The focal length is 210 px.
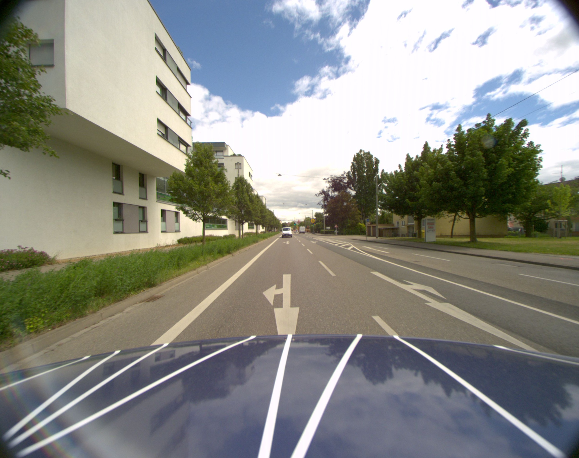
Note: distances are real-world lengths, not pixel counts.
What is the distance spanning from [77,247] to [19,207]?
3273mm

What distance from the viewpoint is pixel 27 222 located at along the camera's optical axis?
32.3ft

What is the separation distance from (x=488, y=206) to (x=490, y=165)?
135 inches

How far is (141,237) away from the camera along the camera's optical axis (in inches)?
681

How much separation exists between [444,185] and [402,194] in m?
7.01

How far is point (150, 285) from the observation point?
5.39 m

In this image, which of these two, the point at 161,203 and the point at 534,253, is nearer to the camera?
the point at 534,253

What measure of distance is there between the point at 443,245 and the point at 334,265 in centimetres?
1457

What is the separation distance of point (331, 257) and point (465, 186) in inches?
537

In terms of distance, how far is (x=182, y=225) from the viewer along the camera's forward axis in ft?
78.8

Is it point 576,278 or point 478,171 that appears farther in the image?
point 478,171

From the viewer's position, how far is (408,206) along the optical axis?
25.3 meters

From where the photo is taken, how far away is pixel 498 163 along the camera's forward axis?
14.9 metres

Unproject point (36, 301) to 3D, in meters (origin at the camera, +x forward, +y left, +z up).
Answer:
(3.60, 4.40, -1.26)

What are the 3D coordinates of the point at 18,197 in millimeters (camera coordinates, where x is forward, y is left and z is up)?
(9546, 12422, 1447)

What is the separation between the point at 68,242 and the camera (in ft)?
38.2

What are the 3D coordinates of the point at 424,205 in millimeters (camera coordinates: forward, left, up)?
(20607, -13540, 2363)

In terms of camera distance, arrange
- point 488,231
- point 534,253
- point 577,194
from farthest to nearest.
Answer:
point 488,231 → point 577,194 → point 534,253

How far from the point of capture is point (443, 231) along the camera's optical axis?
30.9 metres

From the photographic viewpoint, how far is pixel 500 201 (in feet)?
49.3

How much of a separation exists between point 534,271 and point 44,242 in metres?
22.5

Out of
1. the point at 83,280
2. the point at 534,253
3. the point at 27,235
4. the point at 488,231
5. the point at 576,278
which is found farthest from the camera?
the point at 488,231

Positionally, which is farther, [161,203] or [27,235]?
[161,203]
